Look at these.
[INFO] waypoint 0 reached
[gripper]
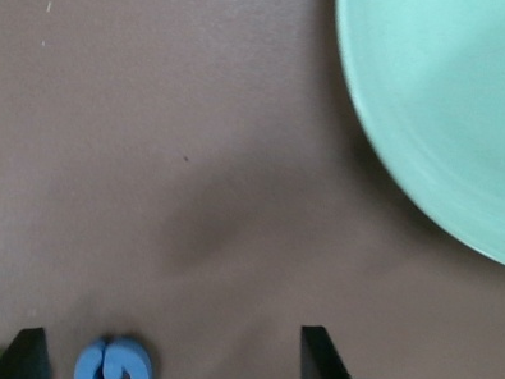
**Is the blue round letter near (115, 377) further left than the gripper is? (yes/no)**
yes

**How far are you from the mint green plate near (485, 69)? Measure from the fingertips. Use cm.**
15.3 centimeters

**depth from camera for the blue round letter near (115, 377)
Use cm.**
20.3 centimeters

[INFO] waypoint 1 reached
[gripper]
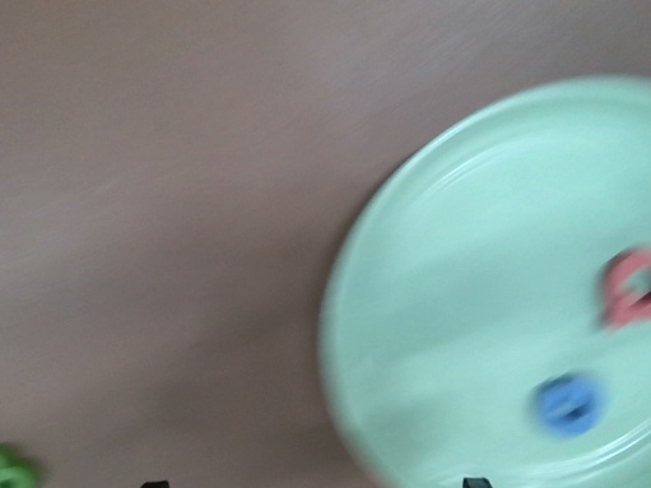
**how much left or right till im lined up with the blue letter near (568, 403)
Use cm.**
11.6 centimeters right

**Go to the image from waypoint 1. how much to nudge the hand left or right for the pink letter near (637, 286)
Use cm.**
14.1 centimeters right

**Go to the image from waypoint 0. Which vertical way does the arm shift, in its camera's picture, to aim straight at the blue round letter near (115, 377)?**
down

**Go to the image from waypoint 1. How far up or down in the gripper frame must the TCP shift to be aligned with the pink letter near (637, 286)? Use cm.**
6.3 centimeters up

